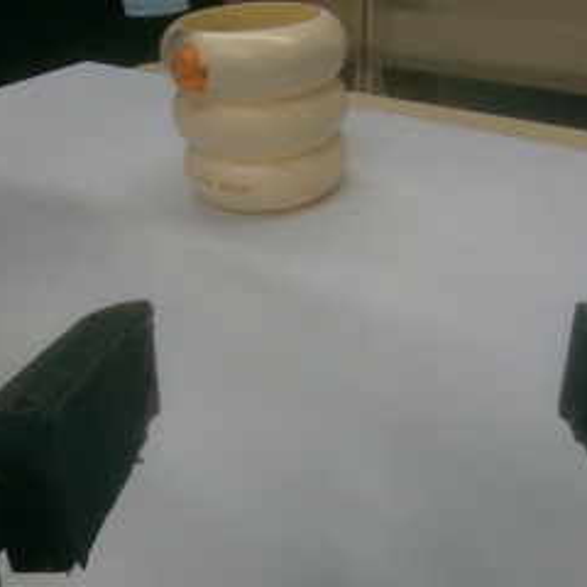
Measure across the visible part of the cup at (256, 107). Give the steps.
Actual size ≈ 9.7 cm
Opposite edges: (172, 111), (345, 104)
Size in pixels = √((345 - 172)² + (111 - 104)²) = 173 px
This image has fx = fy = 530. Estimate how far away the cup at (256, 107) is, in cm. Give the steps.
Depth = focal length · actual size / size in pixels = 530 · 9.7 / 173 = 29.7 cm
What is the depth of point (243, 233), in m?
0.300
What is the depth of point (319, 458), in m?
0.183
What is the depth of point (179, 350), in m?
0.228
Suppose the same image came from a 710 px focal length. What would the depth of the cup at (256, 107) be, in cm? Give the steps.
Depth = focal length · actual size / size in pixels = 710 · 9.7 / 173 = 39.8 cm
